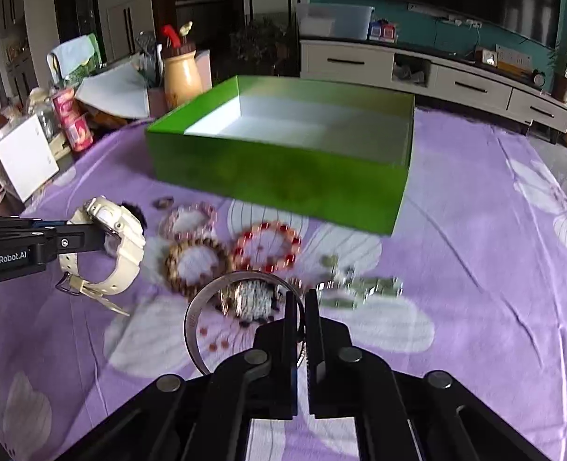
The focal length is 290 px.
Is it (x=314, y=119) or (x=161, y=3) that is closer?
(x=314, y=119)

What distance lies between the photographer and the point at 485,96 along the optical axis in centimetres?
138.6

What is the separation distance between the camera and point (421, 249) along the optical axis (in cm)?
23.9

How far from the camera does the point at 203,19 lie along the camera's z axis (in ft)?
8.776

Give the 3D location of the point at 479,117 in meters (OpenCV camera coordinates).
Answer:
(1.329, -0.776, 1.525)

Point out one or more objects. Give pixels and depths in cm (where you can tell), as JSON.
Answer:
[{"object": "purple flowered cloth", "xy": [493, 249], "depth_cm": 23.0}, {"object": "silver bangle", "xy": [202, 301]}, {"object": "brown bead bracelet", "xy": [195, 261]}]

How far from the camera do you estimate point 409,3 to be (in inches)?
53.68

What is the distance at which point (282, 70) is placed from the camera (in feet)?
5.754

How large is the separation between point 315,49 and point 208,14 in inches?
86.57

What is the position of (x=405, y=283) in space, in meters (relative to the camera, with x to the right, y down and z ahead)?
(0.098, 0.043, 0.216)

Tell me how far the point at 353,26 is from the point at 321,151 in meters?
1.747

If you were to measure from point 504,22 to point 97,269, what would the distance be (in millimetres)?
2412

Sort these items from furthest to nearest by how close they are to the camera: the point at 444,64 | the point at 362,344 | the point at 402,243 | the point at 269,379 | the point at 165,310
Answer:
the point at 444,64
the point at 402,243
the point at 165,310
the point at 362,344
the point at 269,379

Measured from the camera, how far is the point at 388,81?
1579 mm

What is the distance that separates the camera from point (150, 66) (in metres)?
0.468

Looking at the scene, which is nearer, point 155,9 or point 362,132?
point 362,132

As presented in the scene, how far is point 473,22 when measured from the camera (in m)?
1.257

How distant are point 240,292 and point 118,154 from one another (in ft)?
1.129
